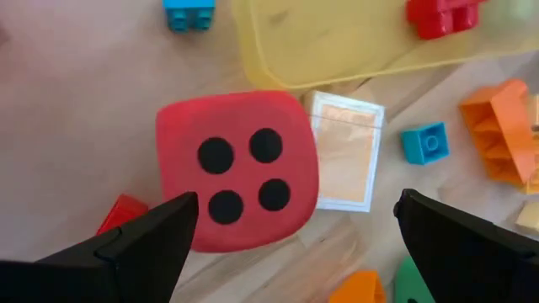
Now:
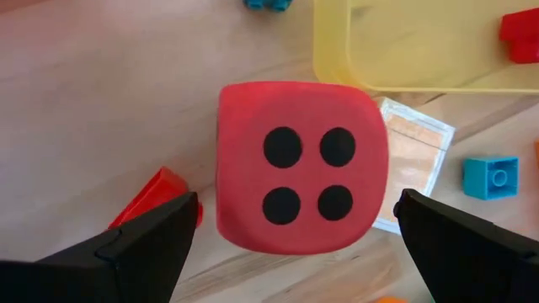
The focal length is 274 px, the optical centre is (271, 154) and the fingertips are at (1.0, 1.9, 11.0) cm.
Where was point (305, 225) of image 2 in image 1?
[252, 219]
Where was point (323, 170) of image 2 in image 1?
[257, 168]
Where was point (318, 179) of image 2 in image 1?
[254, 177]
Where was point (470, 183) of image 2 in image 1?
[410, 152]
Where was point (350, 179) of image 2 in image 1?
[284, 171]
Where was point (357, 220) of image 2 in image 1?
[299, 205]
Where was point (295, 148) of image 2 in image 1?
[227, 154]
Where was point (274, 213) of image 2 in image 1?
[221, 215]
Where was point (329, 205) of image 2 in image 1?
[270, 198]
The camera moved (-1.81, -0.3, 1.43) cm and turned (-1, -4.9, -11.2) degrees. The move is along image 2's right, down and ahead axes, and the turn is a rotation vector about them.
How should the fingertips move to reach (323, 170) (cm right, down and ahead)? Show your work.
Same point in image 1: (257, 168)
Lens distortion: small
Corrected for the turn = (257, 168) rotated by (1, 4.9, 11.2) degrees = (278, 163)
Shift in x = 278 - 323 = -45 px
Pixels from centre = 278 - 271 = 7 px
Depth = (focal length × move right - pixels from centre × move ahead) / shift = (274 × (-1.81) - 7 × 1.43) / (-45) = (-495.94 - 10.01) / (-45) = -505.95 / (-45) = 11.2 cm
Right of the camera = (x - centre x) × depth / focal length = (323 - 271) × 11.2 / 274 = 2.1 cm
Down from the camera = (y - centre y) × depth / focal length = (170 - 154) × 11.2 / 274 = 0.7 cm
From the fingertips = (right, down, depth) - fingertips = (2.1, 0.7, 11.2) - (1.0, 1.9, 11.0) = (1.1, -1.2, 0.2) cm
Between the fingers? maybe
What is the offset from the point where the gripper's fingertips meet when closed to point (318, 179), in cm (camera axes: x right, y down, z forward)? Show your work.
Same point in image 1: (254, 177)
Lens distortion: small
Corrected for the turn = (254, 177) rotated by (1, 4.9, 11.2) degrees = (274, 171)
Shift in x = 274 - 318 = -44 px
Pixels from centre = 274 - 271 = 3 px
Depth = (focal length × move right - pixels from centre × move ahead) / shift = (274 × (-1.81) - 3 × 1.43) / (-44) = (-495.94 - 4.29) / (-44) = -500.23 / (-44) = 11.4 cm
Right of the camera = (x - centre x) × depth / focal length = (318 - 271) × 11.4 / 274 = 2.0 cm
Down from the camera = (y - centre y) × depth / focal length = (179 - 154) × 11.4 / 274 = 1.0 cm
From the fingertips = (right, down, depth) - fingertips = (2.0, 1.0, 11.4) - (1.0, 1.9, 11.0) = (1.0, -0.9, 0.4) cm
Between the fingers? maybe
